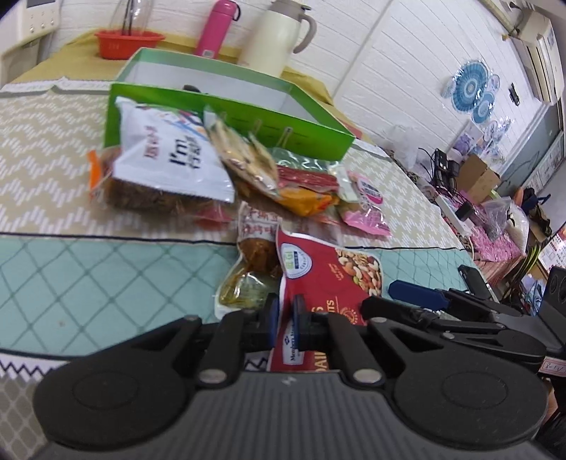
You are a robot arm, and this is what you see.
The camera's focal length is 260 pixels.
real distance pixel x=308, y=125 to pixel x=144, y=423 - 28.1 cm.
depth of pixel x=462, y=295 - 20.9 cm.
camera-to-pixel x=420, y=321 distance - 13.4 cm.
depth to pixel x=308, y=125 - 26.6 cm.
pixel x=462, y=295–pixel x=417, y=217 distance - 22.1 cm.
